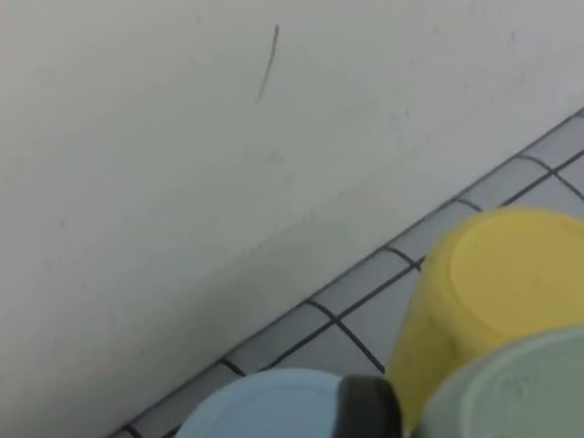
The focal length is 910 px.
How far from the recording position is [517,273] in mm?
269

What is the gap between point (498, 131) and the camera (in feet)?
1.613

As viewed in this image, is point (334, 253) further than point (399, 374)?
Yes

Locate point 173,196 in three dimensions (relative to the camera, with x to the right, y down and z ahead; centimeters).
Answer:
(-4.6, -0.9, 35.3)

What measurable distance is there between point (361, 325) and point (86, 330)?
0.494ft

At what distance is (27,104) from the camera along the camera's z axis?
0.283 meters

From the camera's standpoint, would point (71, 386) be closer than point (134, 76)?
No

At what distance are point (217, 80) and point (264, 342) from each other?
0.169 m

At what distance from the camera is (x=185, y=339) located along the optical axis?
42.0cm

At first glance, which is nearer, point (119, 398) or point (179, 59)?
point (179, 59)

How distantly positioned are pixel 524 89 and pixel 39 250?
268mm

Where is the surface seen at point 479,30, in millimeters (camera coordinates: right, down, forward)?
(84, -84, 409)

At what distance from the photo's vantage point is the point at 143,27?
29.2 centimetres

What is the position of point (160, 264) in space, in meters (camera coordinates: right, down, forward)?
(-0.054, 0.018, 0.373)

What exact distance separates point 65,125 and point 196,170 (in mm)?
66

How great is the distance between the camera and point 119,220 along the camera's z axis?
34.3cm

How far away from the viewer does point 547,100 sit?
50.2 cm

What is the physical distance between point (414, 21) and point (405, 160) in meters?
0.088

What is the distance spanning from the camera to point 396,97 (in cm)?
40.1

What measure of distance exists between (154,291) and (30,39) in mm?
141

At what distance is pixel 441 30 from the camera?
1.278 feet

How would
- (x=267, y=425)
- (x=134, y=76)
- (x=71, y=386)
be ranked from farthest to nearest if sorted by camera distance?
(x=71, y=386) → (x=134, y=76) → (x=267, y=425)

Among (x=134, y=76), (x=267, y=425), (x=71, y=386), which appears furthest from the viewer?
(x=71, y=386)
